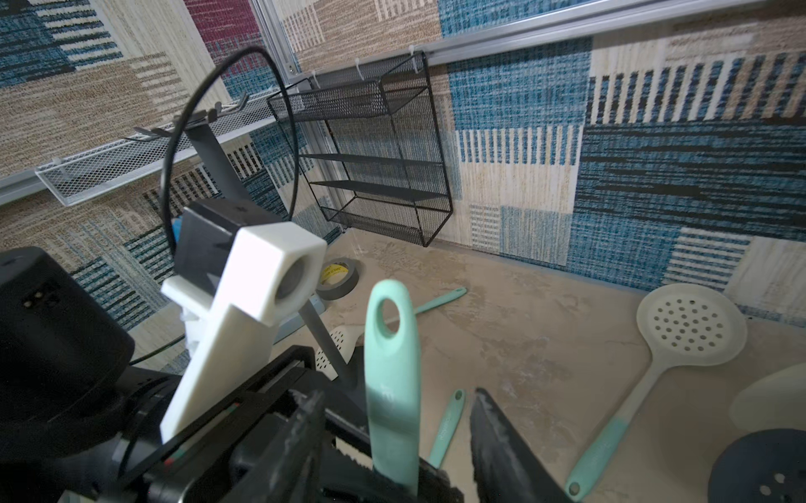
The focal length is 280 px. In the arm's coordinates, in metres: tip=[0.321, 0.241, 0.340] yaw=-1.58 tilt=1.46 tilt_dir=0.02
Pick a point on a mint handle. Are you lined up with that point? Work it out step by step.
Mint handle: pixel (391, 348)
Where the gripper would land if it went straight down: (416, 449)
Error right in the image ≈ -0.001 m
Error up in the image ≈ 0.017 m
Image right, in the arm's axes = (cos(yaw), sin(yaw)) = (cos(-1.58), sin(-1.58)) = (-0.009, -1.000)
Image up, in the arm's axes = (-sin(yaw), cos(yaw)) = (1.000, -0.009)
Move = error right · image right + error up · image up = -0.001 · (-0.009, -1.000) + 0.017 · (1.000, -0.009) = (0.017, 0.001) m
Goal = tip + move = (0.321, 0.241) + (0.017, 0.001) = (0.338, 0.242) m
Distance to move = √(0.017² + 0.001²) = 0.017 m
Lined up (within 0.02 m)? 0.017 < 0.02, so yes
